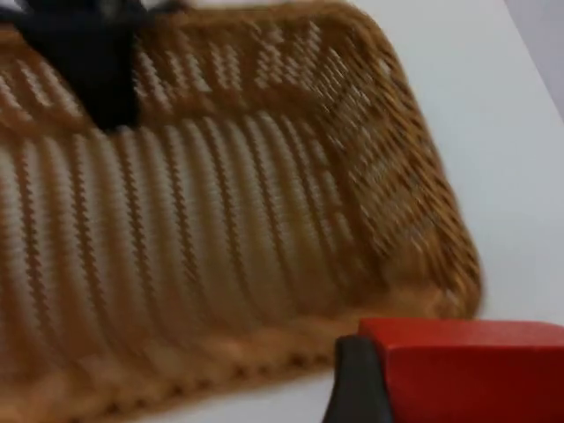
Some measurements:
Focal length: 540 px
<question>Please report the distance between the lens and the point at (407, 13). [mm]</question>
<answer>604 millimeters</answer>
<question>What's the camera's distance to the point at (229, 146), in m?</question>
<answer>0.446 meters</answer>
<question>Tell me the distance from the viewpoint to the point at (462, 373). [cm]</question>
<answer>10.6 centimeters</answer>
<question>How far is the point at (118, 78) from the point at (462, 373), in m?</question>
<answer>0.235 meters</answer>
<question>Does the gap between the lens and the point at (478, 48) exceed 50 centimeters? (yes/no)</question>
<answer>yes</answer>
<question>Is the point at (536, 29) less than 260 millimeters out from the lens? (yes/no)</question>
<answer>no</answer>
